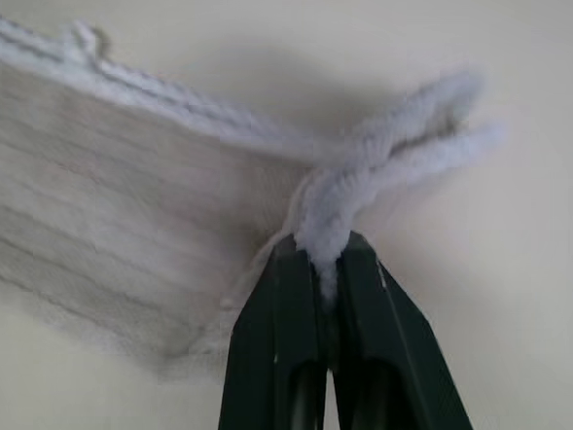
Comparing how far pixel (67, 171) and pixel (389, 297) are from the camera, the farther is pixel (67, 171).
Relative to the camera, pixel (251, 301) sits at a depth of seven centimetres.
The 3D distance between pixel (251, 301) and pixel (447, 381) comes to three centimetres.
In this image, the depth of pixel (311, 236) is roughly eight centimetres.
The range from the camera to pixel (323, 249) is seven centimetres.
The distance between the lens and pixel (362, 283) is seven centimetres.
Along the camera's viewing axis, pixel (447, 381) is six centimetres out.
